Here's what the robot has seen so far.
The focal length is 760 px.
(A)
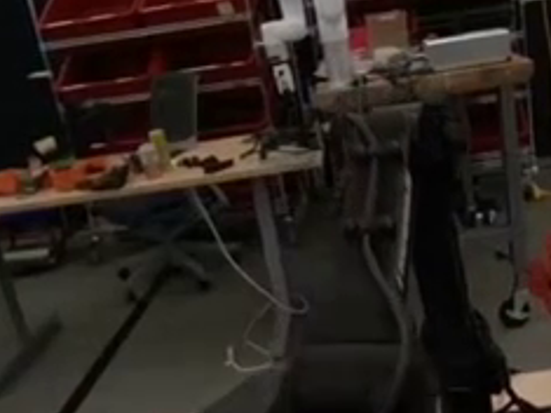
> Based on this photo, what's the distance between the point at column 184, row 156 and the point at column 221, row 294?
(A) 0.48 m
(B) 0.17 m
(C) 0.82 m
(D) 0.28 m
(C)
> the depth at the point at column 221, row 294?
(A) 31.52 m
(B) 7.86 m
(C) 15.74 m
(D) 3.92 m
(D)
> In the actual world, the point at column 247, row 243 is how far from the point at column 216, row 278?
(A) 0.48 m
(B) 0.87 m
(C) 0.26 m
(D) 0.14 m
(C)
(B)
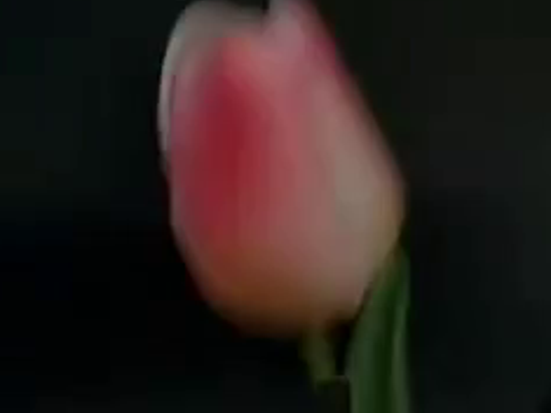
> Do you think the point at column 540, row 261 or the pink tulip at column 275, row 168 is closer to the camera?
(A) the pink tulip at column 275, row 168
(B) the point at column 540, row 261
(A)
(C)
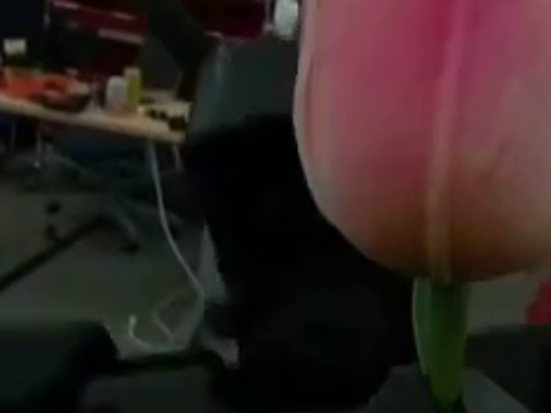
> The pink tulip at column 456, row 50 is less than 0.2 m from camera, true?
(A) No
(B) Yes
(B)
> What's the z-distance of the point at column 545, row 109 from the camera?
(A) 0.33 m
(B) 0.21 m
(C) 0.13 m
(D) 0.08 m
(D)
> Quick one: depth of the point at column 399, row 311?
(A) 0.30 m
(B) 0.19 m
(B)
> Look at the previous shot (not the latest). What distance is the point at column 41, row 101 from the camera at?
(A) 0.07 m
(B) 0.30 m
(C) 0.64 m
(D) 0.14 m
(D)
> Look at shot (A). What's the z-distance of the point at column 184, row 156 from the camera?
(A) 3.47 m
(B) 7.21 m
(A)
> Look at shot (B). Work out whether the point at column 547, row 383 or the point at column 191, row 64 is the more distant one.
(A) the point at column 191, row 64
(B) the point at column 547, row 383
(B)
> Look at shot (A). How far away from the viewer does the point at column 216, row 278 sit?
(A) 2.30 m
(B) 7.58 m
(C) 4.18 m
(C)
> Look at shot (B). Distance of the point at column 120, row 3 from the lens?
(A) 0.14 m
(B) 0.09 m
(A)
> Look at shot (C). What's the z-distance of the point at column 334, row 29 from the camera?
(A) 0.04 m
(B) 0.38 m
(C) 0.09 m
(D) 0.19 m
(C)
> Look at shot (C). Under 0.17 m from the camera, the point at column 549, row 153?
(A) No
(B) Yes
(B)
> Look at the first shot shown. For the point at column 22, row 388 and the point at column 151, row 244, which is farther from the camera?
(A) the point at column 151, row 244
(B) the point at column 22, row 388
(A)
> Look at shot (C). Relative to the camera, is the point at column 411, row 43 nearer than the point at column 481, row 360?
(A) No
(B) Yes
(B)
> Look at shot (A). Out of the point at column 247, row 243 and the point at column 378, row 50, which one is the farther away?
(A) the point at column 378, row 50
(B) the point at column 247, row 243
(B)
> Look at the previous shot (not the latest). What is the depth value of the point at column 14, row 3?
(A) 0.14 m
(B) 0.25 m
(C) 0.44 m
(A)
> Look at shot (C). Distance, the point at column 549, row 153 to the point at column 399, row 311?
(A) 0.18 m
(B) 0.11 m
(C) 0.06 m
(B)
